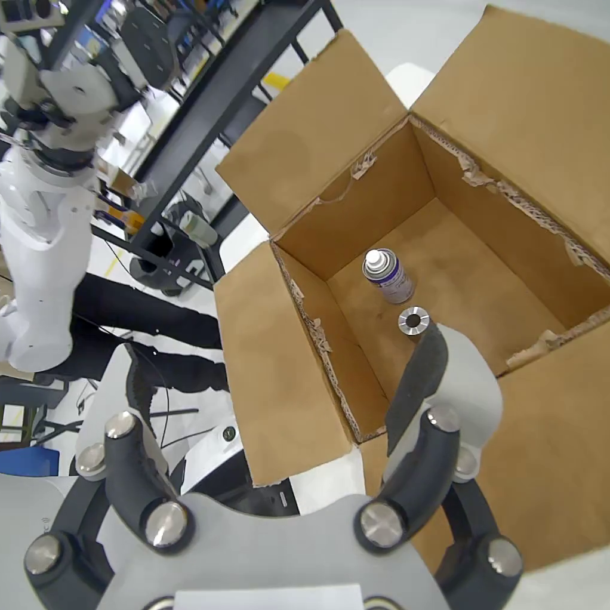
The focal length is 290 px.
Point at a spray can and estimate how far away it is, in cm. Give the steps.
Location: (385, 277)
Endpoints: (376, 286), (401, 263)
Size in the image = √((401 − 376)² + (286 − 263)²) = 34 px
True size ≈ 4.3 cm
Distance from the camera = focal length × true size / size in the image = 290 × 4.3 / 34 = 36.7 cm
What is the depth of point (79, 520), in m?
0.066
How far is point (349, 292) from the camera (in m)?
0.493
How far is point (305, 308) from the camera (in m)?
0.367
